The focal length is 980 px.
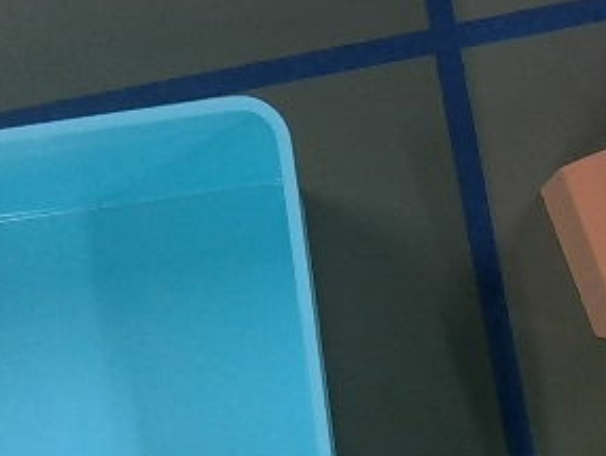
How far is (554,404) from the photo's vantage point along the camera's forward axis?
1.242ft

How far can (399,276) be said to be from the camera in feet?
1.277

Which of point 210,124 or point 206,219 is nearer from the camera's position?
point 210,124

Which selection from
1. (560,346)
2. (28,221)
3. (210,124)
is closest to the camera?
(210,124)

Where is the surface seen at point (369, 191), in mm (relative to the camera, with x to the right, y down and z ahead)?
(27, -14, 393)

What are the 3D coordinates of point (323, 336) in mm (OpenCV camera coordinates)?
(8, 43, 391)

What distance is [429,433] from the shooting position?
0.383 m

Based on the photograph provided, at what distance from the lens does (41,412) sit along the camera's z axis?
40.1 cm

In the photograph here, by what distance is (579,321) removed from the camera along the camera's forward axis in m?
0.380

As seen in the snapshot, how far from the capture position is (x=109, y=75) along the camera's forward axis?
1.341 feet

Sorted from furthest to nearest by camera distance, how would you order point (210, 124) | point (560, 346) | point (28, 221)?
point (28, 221)
point (560, 346)
point (210, 124)

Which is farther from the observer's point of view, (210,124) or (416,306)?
(416,306)

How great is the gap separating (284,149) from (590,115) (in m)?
0.148

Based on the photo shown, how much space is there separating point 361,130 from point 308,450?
13.0cm

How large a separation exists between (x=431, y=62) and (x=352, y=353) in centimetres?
12.0

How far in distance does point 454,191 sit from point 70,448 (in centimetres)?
18.6

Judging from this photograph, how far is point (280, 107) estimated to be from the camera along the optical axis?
0.400 m

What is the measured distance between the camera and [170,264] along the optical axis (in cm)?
40.0

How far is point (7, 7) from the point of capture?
416 mm

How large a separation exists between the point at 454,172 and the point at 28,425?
0.654 ft

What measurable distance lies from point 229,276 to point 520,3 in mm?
158

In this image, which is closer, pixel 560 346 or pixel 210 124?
pixel 210 124

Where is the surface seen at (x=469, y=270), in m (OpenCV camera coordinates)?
(0.066, 0.017, 0.386)
